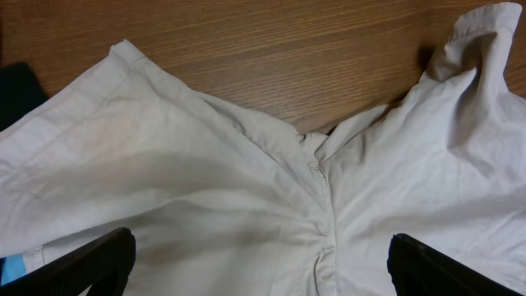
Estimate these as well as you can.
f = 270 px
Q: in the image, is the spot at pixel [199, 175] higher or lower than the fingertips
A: higher
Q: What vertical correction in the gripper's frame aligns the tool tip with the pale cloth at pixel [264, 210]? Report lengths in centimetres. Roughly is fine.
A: 11 centimetres down
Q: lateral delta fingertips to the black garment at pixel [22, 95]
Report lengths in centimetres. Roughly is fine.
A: 24 centimetres left
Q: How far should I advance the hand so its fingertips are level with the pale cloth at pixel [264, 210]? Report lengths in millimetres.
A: 155 millimetres
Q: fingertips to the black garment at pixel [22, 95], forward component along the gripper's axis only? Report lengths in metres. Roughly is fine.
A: 0.19 metres
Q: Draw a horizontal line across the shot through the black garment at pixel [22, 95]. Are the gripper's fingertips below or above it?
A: below
